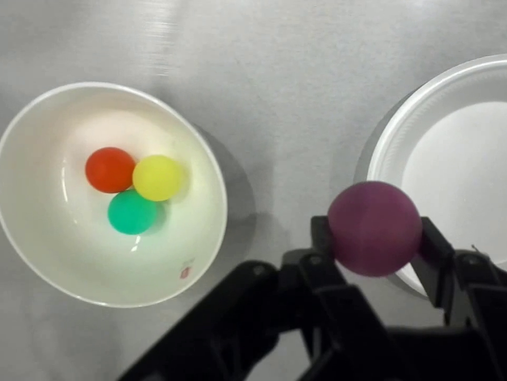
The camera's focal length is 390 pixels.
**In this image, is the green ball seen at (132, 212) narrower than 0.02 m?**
Nope

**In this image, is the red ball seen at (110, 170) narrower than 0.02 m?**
Nope

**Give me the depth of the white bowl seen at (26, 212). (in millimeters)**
315 mm

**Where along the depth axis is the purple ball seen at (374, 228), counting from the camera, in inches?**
5.9 in

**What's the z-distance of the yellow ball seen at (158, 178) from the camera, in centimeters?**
32.2 cm

